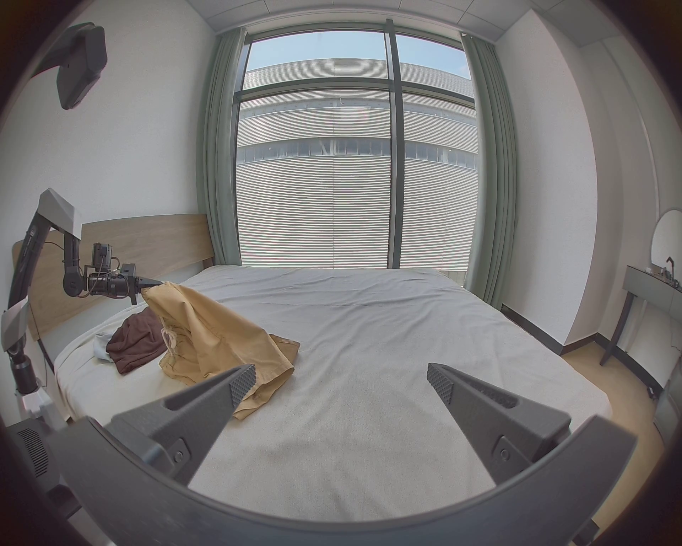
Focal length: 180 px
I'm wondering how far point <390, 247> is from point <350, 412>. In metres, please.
1.372
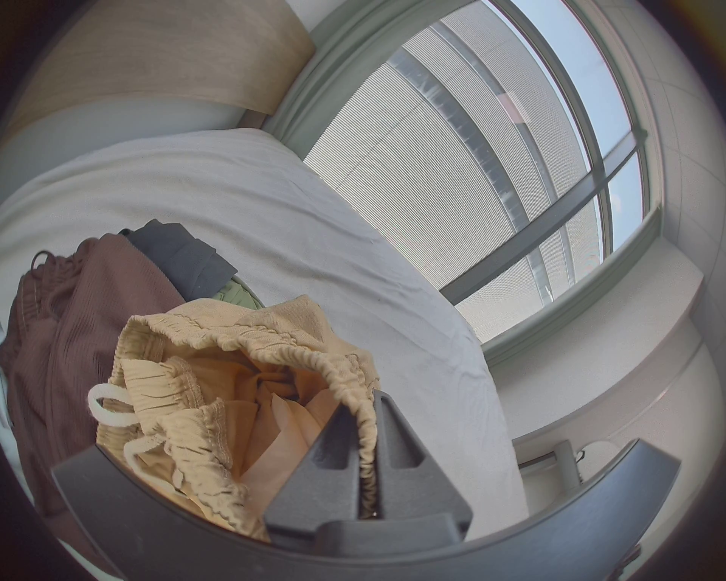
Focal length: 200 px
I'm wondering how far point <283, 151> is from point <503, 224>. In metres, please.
1.402
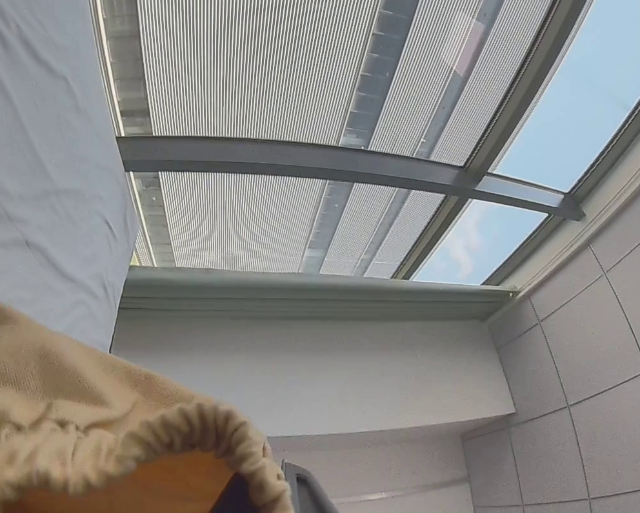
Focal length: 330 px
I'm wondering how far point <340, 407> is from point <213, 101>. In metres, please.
1.838
